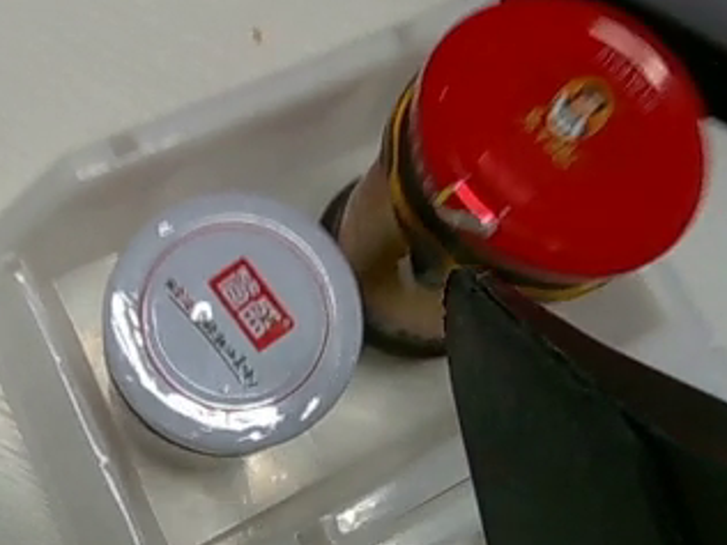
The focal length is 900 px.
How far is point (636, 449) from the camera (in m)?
0.08
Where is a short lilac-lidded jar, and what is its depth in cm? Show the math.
Location: (231, 323)
Edge pixels: (172, 208), (288, 438)
Apparent span = √((288 - 172)² + (438 - 208)²) = 258 px
Physical span ≈ 6.0 cm
Depth = focal length × physical span / apparent span = 900 × 6.0 / 258 = 20.9 cm
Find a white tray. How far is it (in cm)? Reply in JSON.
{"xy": [47, 224], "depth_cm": 24.8}
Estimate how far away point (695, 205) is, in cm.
18.9
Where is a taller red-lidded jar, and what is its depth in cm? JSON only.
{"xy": [551, 139], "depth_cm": 18.9}
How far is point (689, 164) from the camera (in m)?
0.19
